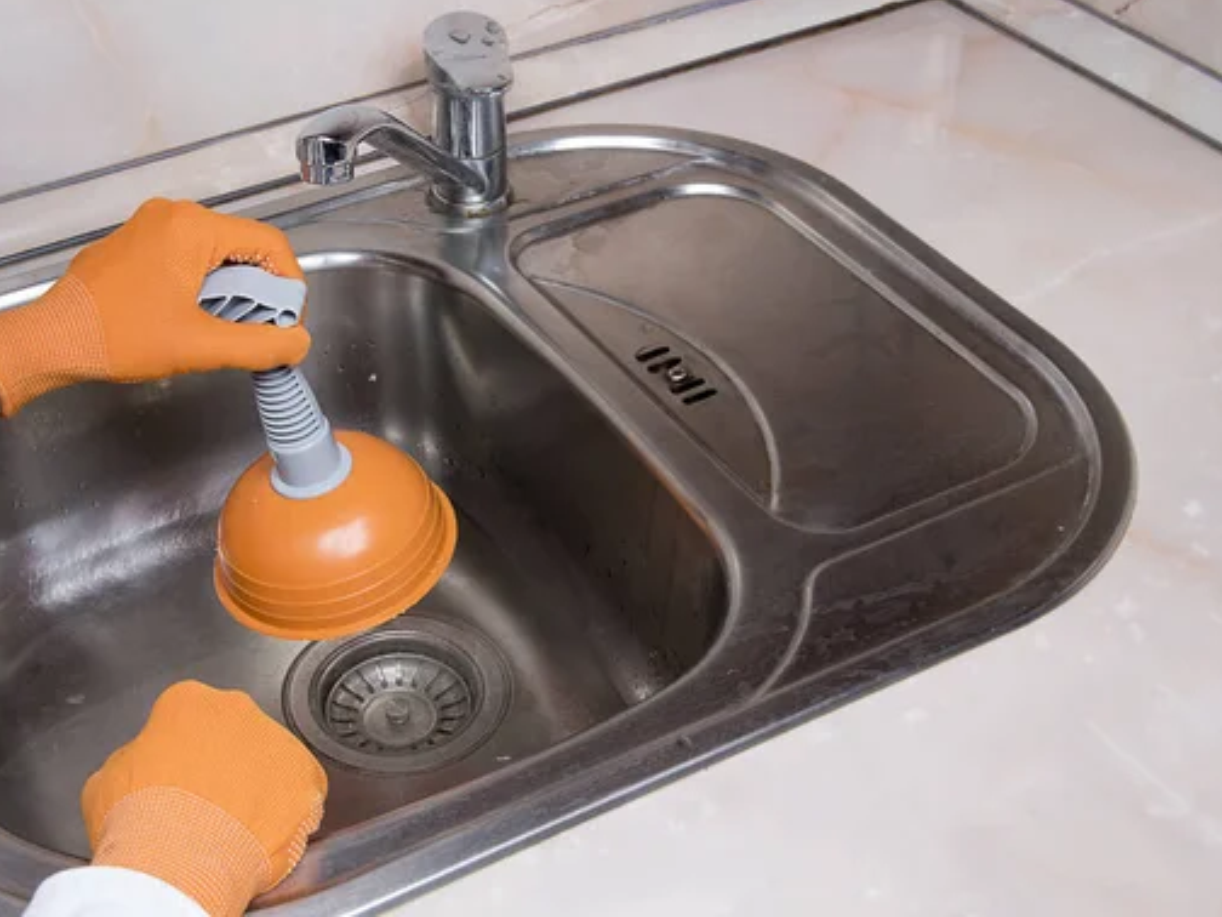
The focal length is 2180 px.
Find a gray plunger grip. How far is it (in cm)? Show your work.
Location: (280, 386)
Endpoints: (238, 265), (318, 496)
Span in the image = √((318 - 238)² + (496 - 265)²) = 244 px
Actual span ≈ 11.5 cm
Depth = focal length × actual span / span in the image = 2180 × 11.5 / 244 = 102.7 cm
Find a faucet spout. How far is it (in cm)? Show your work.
Location: (452, 117)
Endpoints: (311, 183), (510, 78)
Span in the image = √((510 - 311)² + (183 - 78)²) = 225 px
Actual span ≈ 12.0 cm
Depth = focal length × actual span / span in the image = 2180 × 12.0 / 225 = 116.3 cm
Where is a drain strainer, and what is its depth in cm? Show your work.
Location: (398, 695)
Endpoints: (284, 707), (510, 685)
Span in the image = √((510 - 284)² + (707 - 685)²) = 227 px
Actual span ≈ 12.2 cm
Depth = focal length × actual span / span in the image = 2180 × 12.2 / 227 = 117.2 cm
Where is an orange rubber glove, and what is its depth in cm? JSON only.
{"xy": [139, 309], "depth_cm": 100.9}
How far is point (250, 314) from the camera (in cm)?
101.8
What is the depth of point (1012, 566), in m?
0.981
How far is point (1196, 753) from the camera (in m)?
0.904
